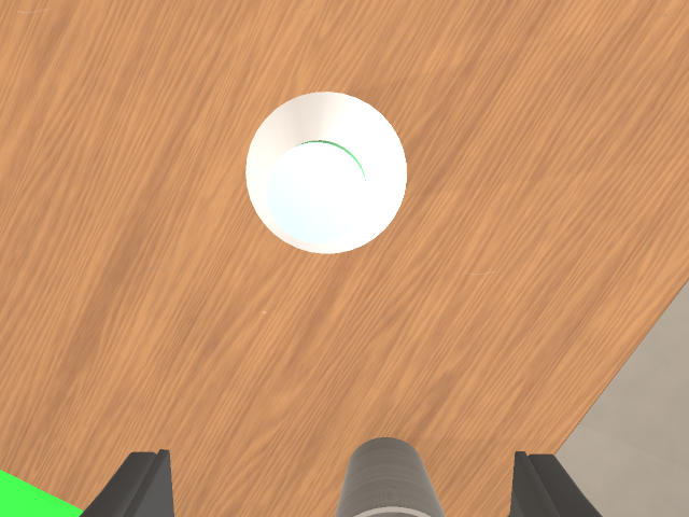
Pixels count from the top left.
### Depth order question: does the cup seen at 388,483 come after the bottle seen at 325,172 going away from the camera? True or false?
True.

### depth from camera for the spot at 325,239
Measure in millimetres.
178 millimetres.

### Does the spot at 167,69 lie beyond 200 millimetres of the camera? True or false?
True.

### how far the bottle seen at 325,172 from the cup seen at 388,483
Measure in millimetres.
210 millimetres.

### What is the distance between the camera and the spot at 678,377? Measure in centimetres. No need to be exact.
113 centimetres.

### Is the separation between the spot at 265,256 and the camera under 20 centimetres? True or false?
False.

